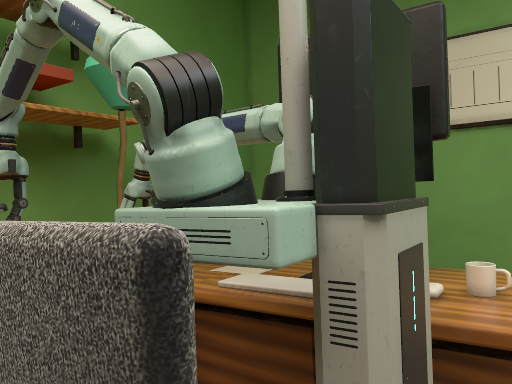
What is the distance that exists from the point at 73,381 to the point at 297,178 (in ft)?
1.559

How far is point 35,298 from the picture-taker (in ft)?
1.691

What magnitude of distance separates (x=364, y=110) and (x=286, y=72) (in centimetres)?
22.5

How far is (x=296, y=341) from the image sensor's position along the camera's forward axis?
1.248 meters

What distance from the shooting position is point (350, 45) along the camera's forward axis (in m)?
0.615

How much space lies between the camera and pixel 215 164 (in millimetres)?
646

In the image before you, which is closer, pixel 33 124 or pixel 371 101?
pixel 371 101

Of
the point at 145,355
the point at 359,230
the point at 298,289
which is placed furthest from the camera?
the point at 298,289

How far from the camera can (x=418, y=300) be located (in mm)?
718

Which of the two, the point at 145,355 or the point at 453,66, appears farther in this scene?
the point at 453,66

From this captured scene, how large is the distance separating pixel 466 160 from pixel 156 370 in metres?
2.552

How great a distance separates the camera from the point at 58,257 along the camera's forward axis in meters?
0.486

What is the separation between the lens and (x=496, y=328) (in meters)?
0.921

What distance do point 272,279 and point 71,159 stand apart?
130.8 centimetres

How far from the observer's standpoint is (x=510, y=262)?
2.440m

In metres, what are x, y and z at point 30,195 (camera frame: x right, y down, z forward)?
(-1.032, 0.016, 1.981)

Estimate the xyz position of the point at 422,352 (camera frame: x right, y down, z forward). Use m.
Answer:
(0.281, 0.271, 0.730)

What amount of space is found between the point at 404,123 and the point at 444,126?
0.570 m

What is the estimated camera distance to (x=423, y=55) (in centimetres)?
126.1

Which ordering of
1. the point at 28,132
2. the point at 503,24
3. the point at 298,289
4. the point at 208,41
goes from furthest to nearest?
1. the point at 208,41
2. the point at 503,24
3. the point at 28,132
4. the point at 298,289

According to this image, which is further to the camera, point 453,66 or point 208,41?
point 208,41

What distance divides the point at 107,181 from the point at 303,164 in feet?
5.829

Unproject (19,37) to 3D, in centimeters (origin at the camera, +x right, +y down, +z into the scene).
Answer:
(-50.2, -32.8, 91.9)
